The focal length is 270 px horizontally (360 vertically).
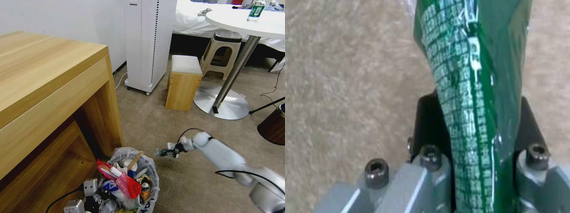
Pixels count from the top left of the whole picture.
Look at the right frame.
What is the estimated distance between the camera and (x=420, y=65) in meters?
0.28

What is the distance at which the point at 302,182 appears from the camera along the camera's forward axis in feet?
0.79

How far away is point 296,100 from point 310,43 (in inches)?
1.92

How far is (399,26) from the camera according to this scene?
29.3 centimetres

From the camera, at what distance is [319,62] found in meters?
0.28

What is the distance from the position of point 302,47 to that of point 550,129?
254 mm

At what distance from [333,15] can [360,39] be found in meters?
0.04

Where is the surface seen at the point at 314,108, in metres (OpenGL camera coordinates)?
(-0.107, -0.001, -0.264)

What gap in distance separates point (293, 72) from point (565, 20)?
290 mm

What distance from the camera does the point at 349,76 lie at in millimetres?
274

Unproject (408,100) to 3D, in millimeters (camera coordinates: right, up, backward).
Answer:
(-18, 5, -265)

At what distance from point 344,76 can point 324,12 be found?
63 mm

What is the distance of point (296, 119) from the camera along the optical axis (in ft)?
0.85

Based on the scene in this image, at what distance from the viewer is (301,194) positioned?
0.778 ft

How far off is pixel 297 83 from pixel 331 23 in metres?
0.06

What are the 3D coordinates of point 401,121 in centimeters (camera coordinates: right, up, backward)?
(-2.4, -1.0, -25.8)

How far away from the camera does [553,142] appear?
249 mm

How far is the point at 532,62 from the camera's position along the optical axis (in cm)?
27.2
